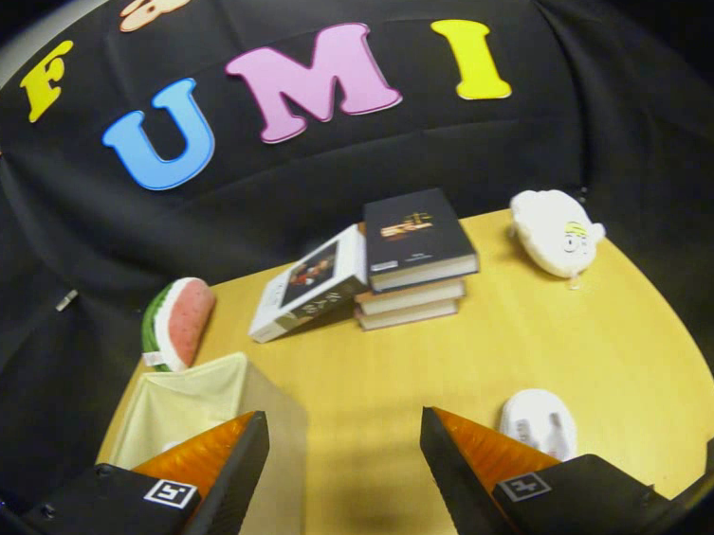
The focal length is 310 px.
I'm trying to tell which is farther from the camera, point x=281, y=304 or the wooden table at x=583, y=358. Point x=281, y=304
I want to know how far the watermelon toy at x=177, y=322 is from the camera. Round it. 58 cm
Where along the depth axis is the white plush at x=555, y=233, counting from the camera? Round it. 43 cm
